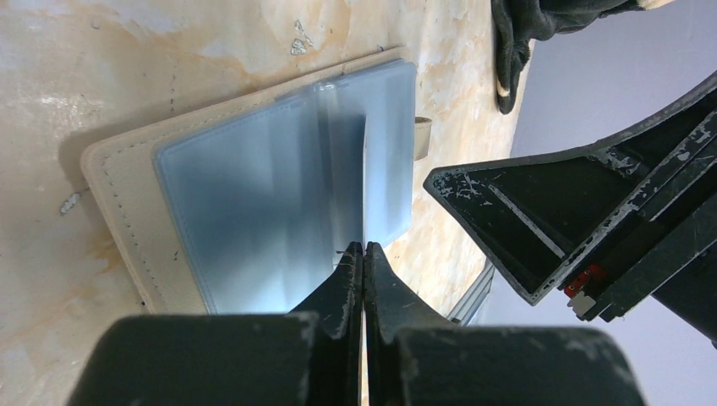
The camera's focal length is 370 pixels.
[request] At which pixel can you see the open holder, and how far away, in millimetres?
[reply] (x=254, y=211), 129 mm
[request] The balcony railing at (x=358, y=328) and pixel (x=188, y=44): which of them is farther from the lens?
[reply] I don't see a balcony railing.
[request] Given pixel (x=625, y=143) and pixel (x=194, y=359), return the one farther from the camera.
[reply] pixel (x=625, y=143)
